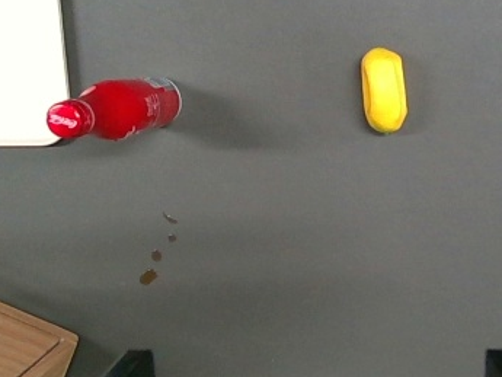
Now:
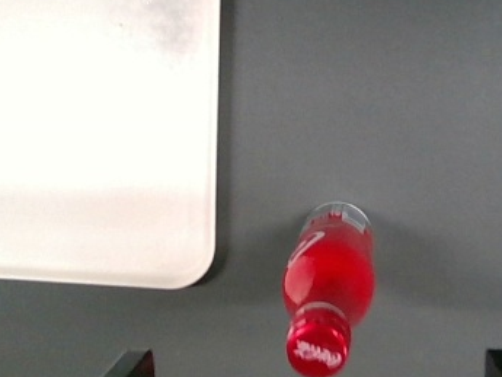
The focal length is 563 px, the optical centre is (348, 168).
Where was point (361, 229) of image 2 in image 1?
[157, 86]
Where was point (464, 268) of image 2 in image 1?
[250, 119]
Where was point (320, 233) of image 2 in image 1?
[110, 80]
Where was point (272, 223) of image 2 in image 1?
hidden
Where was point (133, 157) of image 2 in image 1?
[8, 54]
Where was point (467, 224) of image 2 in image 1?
[248, 86]
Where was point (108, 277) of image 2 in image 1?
[1, 143]
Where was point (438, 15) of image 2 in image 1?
out of view
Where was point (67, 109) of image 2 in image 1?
out of view
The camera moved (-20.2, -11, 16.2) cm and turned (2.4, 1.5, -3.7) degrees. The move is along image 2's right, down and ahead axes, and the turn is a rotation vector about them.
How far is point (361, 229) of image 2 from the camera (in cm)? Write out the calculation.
Match in image 1: (157, 86)
Lens distortion: small
Without the rotation = (157, 86) rotated by (-2.4, -1.5, 3.7) degrees = (147, 97)
Shift in x = 147 - 361 = -214 px
Pixels from centre = 147 - 348 = -201 px
Depth = (focal length · move right - pixels from centre · move ahead) / shift = (563 · (-20.2) - (-201) · 16.2) / (-214) = (-11372.6 - (-3256.2)) / (-214) = -8116.4 / (-214) = 37.9 cm
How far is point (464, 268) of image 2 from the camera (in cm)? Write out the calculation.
Match in image 1: (250, 119)
Lens distortion: small
Without the rotation = (250, 119) rotated by (-2.4, -1.5, 3.7) degrees = (238, 136)
Shift in x = 238 - 464 = -226 px
Pixels from centre = 238 - 348 = -110 px
Depth = (focal length · move right - pixels from centre · move ahead) / shift = (563 · (-20.2) - (-110) · 16.2) / (-226) = (-11372.6 - (-1782)) / (-226) = -9590.6 / (-226) = 42.4 cm
